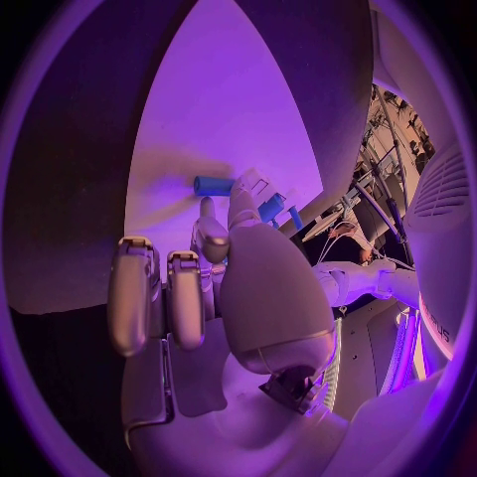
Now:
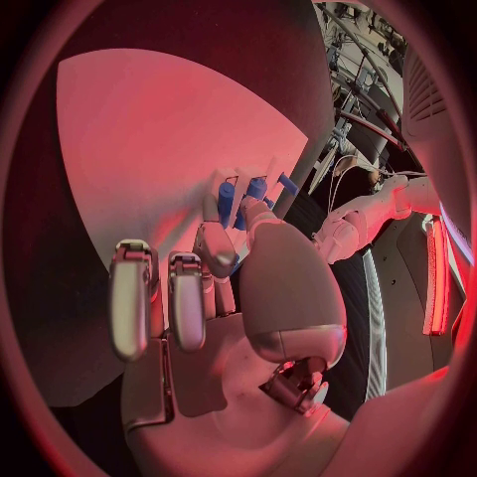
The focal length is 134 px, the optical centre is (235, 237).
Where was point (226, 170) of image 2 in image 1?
[261, 173]
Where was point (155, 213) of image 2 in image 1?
[196, 167]
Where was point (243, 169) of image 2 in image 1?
[272, 181]
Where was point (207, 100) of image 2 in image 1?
[276, 111]
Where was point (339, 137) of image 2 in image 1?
[346, 205]
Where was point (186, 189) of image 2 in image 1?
[228, 166]
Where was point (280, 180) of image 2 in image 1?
[290, 210]
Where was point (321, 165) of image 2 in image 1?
[322, 221]
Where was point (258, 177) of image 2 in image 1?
[281, 195]
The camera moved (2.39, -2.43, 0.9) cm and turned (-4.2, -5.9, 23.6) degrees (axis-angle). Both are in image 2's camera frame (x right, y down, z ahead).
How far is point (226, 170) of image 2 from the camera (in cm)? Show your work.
Same point in image 1: (261, 173)
Lens distortion: too large to triangulate
Estimated depth ~ 12.5 cm
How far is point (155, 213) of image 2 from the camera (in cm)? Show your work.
Same point in image 1: (196, 167)
Lens distortion: too large to triangulate
Estimated depth ~ 9.5 cm
